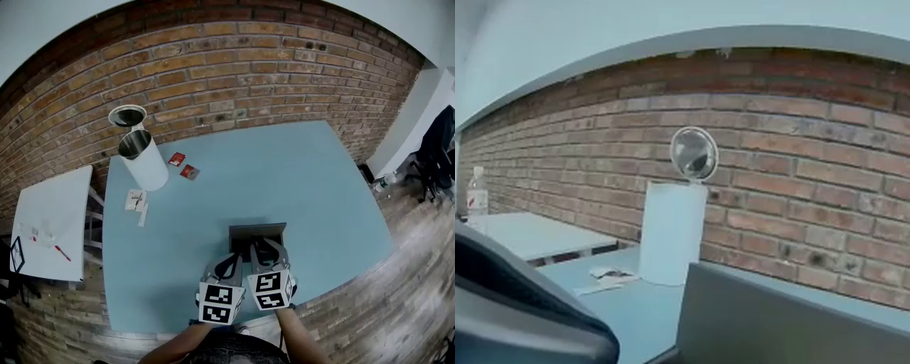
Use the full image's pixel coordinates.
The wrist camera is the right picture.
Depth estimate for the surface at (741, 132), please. about 70 cm
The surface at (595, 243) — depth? about 85 cm
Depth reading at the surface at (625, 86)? about 99 cm
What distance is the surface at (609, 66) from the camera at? about 105 cm
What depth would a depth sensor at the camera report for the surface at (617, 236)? about 92 cm
